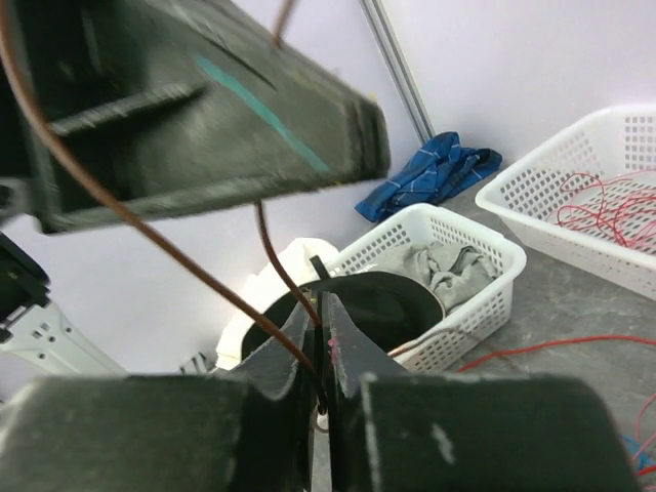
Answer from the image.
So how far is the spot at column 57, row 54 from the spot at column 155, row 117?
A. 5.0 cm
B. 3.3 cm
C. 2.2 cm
B.

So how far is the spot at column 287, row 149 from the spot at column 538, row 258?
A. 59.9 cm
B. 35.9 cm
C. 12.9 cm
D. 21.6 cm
A.

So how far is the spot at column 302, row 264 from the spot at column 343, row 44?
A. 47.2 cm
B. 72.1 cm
A.

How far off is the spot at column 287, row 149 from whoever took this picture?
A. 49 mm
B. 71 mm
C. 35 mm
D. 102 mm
B.

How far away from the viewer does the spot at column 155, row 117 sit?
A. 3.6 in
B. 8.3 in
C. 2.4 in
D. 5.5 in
A.

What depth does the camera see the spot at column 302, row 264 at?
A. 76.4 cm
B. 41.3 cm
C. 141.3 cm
A.

